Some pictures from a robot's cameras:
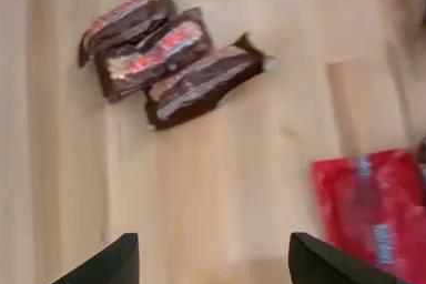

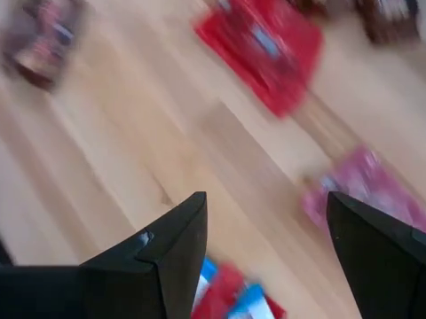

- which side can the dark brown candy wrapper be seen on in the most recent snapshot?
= left
